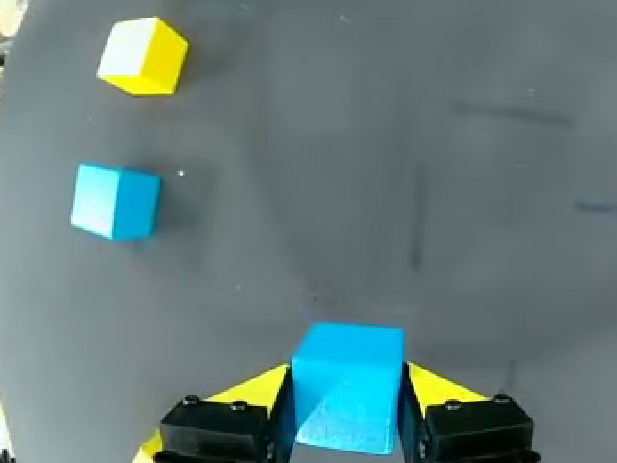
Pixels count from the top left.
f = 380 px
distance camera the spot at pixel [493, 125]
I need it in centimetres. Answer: 14 cm
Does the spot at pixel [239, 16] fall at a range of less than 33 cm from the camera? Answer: yes
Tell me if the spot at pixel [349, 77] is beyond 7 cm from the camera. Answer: yes
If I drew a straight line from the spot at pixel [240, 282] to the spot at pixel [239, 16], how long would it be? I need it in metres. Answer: 0.13 m
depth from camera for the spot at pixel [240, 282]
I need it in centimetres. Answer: 17 cm
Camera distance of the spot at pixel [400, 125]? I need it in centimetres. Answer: 15 cm
